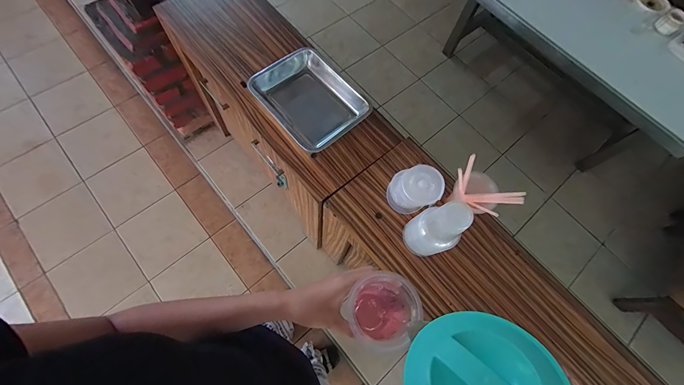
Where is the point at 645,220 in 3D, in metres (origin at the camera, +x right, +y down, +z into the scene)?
(1.406, 0.128, 1.376)

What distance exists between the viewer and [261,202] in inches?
50.51

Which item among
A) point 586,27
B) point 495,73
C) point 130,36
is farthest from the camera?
point 495,73

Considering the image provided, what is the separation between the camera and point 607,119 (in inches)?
61.59

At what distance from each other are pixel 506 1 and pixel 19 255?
2425 mm

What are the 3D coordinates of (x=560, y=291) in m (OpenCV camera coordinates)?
(0.507, 0.230, 0.689)

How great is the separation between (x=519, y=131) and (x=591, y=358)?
1.201 meters

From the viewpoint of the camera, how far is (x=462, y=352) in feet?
0.804

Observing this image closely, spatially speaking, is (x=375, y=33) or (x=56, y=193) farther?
(x=375, y=33)

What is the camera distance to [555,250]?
1.311 metres

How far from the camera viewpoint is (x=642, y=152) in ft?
4.928

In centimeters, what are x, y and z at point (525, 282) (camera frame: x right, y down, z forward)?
(42.5, 20.7, 68.7)

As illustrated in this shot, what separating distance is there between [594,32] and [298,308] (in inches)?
72.83

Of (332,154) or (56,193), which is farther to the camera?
(56,193)

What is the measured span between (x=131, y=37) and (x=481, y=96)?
5.203 ft

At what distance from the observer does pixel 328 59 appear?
1517 millimetres

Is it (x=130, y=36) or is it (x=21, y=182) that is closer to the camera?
(x=130, y=36)

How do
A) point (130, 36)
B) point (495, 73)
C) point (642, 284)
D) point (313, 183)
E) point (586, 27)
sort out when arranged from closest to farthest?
point (313, 183) < point (130, 36) < point (642, 284) < point (586, 27) < point (495, 73)

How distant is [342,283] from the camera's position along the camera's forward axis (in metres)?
0.358

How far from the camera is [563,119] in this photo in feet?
5.207

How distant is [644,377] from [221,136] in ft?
5.051

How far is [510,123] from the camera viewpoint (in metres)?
1.572

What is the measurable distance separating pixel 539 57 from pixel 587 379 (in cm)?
160.7
